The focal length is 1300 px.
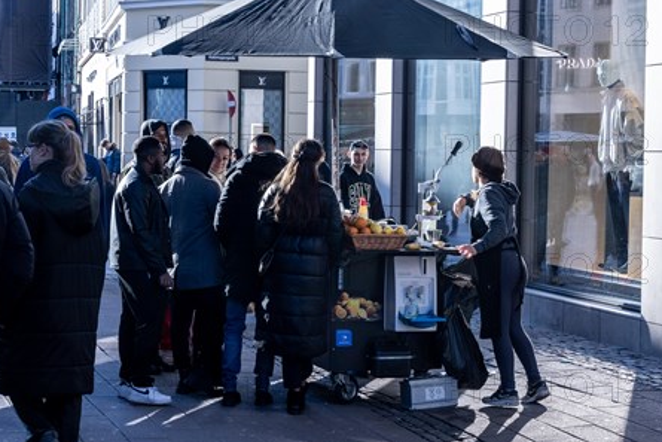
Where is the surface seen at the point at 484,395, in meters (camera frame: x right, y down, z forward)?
(1.10, 1.25, 9.40)

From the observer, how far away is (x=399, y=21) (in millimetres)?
9003

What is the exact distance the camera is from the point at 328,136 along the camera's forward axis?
63.6 ft

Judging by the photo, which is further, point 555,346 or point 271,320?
point 555,346

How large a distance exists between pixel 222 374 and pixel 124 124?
22.7 m

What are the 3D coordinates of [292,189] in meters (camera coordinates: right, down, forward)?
(-0.25, -0.20, 8.44)

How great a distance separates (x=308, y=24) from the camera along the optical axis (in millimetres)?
8884

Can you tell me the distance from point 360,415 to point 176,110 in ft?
73.6

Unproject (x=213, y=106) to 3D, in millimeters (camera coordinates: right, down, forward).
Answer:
(-2716, -2647, 29926)

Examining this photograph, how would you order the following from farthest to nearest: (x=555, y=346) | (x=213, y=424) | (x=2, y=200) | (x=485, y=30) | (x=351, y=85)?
(x=351, y=85) > (x=555, y=346) > (x=485, y=30) > (x=213, y=424) > (x=2, y=200)

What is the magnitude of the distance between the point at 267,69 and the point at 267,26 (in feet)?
70.4

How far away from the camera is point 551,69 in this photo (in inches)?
520

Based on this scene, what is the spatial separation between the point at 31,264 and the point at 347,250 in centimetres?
361

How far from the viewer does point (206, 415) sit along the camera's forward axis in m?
8.44

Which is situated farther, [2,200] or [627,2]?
[627,2]

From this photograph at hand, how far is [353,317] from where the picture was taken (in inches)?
358

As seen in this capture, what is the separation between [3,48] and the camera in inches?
1383

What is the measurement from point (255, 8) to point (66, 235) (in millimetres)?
3497

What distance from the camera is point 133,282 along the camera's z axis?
8719mm

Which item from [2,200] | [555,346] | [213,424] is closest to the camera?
[2,200]

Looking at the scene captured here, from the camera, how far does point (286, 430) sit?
8.04 m

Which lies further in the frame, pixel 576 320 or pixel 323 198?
pixel 576 320

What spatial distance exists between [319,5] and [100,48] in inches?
1104
